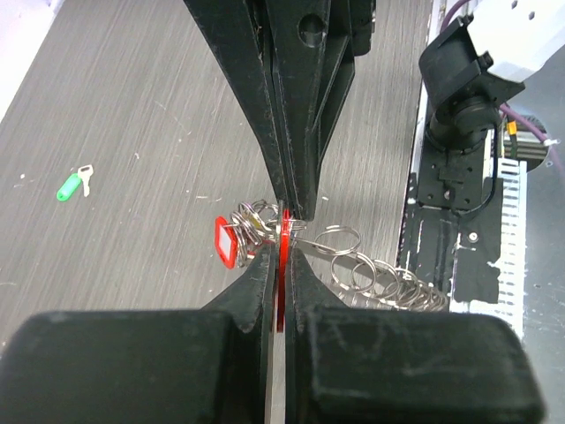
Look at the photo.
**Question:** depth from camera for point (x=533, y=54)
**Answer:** 27.1 cm.

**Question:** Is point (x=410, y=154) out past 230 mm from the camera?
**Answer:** Yes.

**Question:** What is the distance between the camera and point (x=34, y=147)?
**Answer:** 58.0 cm.

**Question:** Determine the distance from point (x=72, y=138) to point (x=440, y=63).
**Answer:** 55.5 cm.

